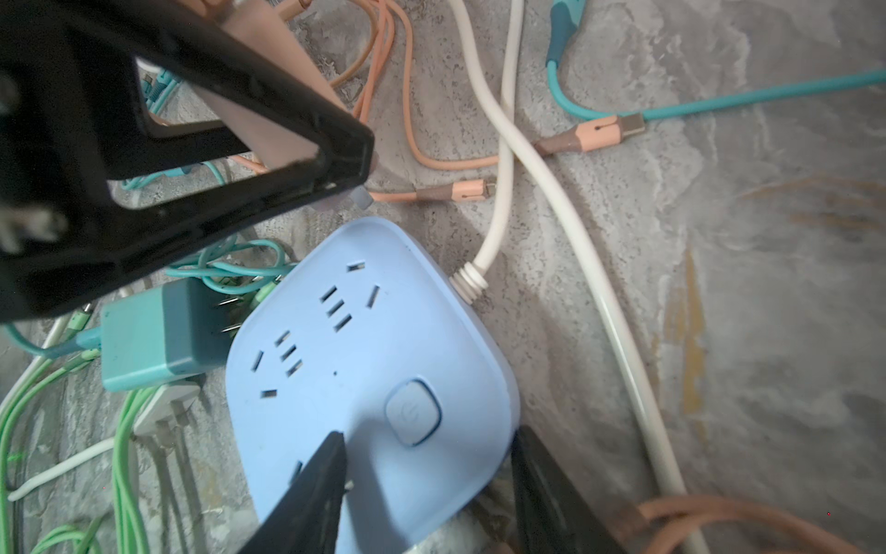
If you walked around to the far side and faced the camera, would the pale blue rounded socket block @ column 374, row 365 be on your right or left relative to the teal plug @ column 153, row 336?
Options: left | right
left
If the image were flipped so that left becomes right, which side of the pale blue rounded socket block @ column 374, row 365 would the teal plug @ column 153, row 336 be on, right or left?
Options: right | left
right
